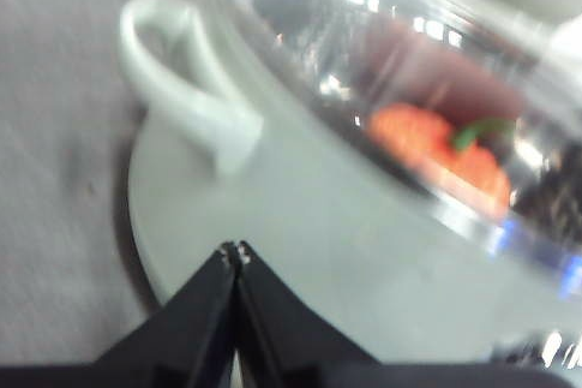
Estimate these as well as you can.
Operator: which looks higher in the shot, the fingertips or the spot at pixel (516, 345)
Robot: The fingertips
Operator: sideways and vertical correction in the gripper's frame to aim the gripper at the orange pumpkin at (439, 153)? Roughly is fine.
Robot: Right 12 cm and down 4 cm
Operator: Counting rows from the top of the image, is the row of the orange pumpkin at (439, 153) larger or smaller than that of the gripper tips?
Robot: Smaller
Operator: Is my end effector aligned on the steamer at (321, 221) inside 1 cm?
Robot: No
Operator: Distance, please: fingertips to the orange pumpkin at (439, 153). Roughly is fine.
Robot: 22 cm
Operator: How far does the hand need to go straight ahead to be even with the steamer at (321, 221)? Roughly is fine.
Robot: 4 cm
